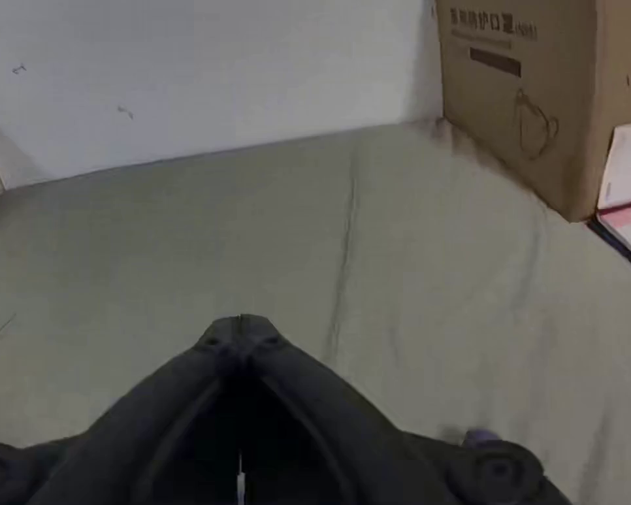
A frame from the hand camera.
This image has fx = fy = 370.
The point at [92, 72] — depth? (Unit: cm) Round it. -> 83 cm.
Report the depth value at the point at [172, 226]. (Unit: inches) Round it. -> 27 in.
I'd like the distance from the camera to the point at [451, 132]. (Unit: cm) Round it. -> 91 cm.
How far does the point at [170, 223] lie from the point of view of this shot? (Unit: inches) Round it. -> 27 in.
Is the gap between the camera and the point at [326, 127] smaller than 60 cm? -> No.
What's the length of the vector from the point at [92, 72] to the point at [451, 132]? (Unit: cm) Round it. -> 102 cm.
